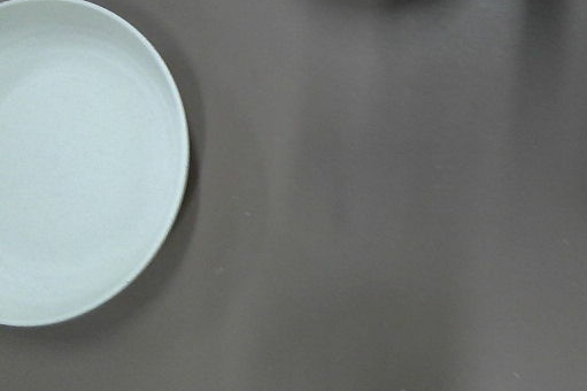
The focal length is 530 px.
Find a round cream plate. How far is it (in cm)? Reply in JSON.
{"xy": [80, 156], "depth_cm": 34.3}
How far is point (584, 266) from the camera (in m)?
0.299
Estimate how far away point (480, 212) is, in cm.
30.9
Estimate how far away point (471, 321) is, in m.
0.304
